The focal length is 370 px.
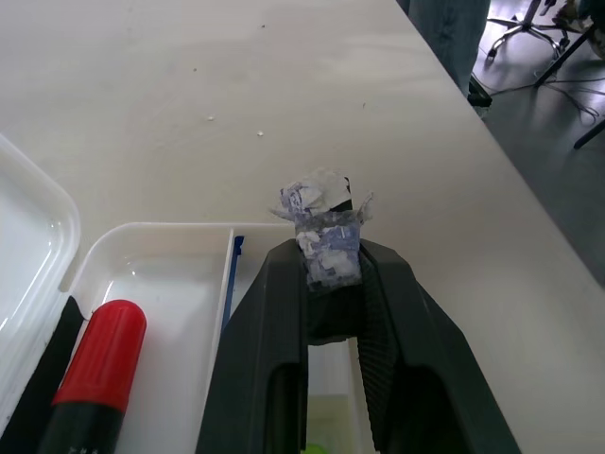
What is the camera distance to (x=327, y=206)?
0.091 meters

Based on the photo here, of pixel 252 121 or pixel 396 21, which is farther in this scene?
pixel 396 21

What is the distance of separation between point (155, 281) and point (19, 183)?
2.99 inches

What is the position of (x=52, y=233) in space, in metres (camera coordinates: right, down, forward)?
(-0.092, 0.002, 0.137)

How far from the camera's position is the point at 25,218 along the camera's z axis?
0.140 m

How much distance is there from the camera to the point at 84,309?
12.3 centimetres

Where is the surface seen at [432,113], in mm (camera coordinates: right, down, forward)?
(77, -67, 218)

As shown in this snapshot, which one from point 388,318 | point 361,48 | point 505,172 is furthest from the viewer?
point 361,48

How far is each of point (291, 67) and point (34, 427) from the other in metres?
0.232

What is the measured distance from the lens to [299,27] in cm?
30.0

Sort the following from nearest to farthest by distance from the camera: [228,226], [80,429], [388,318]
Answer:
[388,318] < [80,429] < [228,226]

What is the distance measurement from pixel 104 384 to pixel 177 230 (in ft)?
0.189

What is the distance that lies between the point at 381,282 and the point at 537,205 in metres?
0.132

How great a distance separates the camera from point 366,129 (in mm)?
203

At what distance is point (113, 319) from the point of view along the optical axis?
11.4 centimetres

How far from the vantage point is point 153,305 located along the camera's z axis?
0.414 feet

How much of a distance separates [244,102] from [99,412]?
0.564 ft

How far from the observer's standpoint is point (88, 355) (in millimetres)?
106

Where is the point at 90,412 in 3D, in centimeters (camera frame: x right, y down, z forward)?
(-5.6, 4.9, 9.8)

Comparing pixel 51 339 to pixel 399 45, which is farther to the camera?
pixel 399 45

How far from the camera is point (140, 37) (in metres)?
0.273

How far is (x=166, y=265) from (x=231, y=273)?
0.083 feet

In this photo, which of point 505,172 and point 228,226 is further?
point 505,172
